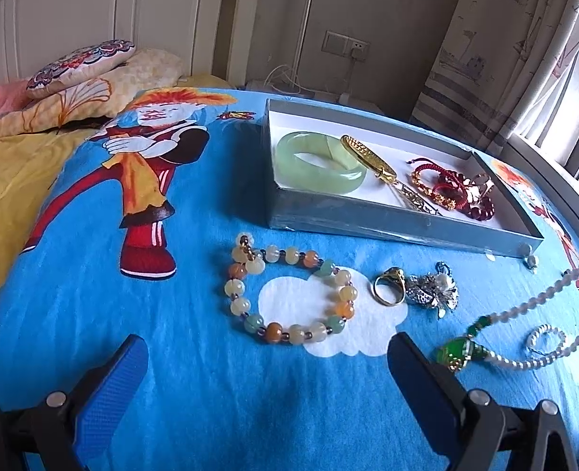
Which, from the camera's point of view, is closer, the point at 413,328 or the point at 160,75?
the point at 413,328

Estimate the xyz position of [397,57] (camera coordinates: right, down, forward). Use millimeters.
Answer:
(436, -704, 943)

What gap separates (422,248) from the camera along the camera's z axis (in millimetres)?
208

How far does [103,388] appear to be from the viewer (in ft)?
0.22

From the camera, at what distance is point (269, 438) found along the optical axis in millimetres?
100

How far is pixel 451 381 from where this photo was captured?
0.07 m

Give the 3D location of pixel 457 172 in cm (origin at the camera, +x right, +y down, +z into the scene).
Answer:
(22.8, -8.8, 34.1)

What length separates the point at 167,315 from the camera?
13.0 cm

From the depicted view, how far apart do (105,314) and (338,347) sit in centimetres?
11.9

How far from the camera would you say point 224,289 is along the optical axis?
144 millimetres

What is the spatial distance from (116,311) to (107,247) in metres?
0.05

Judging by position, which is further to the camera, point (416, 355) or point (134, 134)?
point (134, 134)

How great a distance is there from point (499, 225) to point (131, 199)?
0.36m

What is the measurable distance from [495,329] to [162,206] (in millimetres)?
253

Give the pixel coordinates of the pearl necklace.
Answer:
[541, 298]

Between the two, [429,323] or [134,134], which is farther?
[134,134]

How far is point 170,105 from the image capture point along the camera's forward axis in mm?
315

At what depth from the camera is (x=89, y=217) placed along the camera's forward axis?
164 mm
